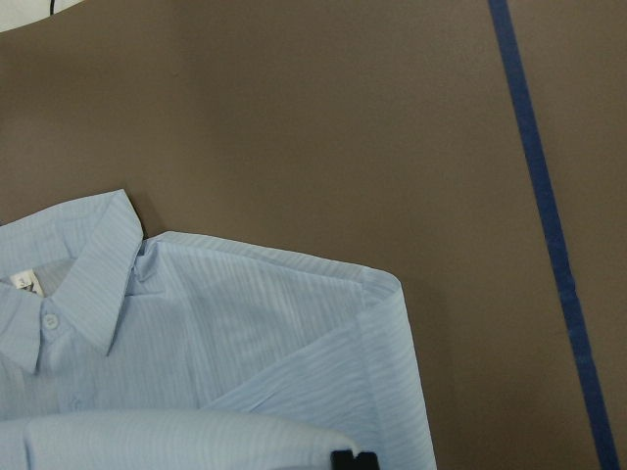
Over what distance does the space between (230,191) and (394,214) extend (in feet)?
0.371

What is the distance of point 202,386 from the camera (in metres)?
0.319

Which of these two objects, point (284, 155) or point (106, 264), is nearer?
point (284, 155)

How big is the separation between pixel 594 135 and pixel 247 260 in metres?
0.224

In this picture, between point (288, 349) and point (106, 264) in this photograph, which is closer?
point (288, 349)

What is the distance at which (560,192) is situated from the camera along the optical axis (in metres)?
0.262

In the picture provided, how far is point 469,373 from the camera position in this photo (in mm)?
277

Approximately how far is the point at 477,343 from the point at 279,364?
0.419 ft

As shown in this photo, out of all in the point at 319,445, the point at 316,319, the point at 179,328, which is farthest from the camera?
the point at 179,328

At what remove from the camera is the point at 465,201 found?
0.901 feet

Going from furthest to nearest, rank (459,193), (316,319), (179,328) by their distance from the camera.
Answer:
1. (179,328)
2. (316,319)
3. (459,193)

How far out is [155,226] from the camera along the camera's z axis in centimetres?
33.0

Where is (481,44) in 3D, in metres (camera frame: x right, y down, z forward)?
(0.100, -0.113, 0.271)

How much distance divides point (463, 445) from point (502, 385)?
0.147 ft

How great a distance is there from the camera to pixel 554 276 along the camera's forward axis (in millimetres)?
264

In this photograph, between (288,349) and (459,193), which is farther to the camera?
(288,349)

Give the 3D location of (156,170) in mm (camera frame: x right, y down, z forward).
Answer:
(-114, -45, 327)

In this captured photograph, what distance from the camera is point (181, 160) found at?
12.69 inches

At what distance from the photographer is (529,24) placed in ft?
0.866

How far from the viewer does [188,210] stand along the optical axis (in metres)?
0.322

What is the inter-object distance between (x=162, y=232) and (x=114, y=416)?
0.142m

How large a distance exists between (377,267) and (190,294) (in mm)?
134

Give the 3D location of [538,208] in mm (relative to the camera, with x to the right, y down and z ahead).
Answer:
(131, -15, 265)
